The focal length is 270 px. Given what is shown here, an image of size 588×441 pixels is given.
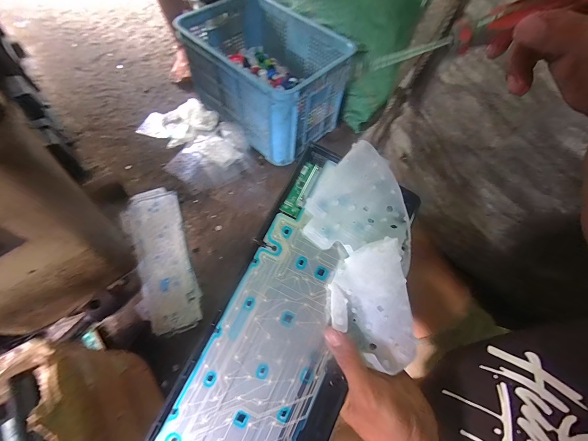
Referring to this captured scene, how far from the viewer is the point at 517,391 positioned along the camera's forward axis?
0.262m

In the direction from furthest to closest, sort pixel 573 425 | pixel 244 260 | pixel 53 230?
pixel 244 260
pixel 53 230
pixel 573 425

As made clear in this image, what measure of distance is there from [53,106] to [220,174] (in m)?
0.671

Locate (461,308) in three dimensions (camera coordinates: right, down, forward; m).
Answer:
(0.234, 0.123, 0.383)

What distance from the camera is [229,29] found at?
104.5 cm

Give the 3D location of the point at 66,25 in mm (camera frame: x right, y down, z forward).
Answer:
(-1006, -860, 1211)

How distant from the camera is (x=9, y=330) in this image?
1.946 ft

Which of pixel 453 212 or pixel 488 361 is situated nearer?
pixel 488 361

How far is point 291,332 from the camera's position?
26.6 cm

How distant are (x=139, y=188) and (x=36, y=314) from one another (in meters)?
0.431

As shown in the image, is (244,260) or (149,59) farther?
(149,59)

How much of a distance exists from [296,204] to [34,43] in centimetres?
153.7

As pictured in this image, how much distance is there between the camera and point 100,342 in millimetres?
677

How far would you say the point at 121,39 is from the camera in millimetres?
1226

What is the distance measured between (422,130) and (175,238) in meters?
0.735

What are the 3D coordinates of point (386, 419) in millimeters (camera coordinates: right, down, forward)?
(77, 165, 226)

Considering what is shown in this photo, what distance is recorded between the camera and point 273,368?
257 mm

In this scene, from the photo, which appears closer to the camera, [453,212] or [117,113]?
[453,212]

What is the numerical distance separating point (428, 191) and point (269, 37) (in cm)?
83.6

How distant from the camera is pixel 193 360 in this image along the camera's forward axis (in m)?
0.249

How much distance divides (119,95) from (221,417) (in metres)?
1.250

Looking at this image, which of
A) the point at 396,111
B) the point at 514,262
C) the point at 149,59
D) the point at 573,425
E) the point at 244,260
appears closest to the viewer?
the point at 573,425

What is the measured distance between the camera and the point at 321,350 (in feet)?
0.866
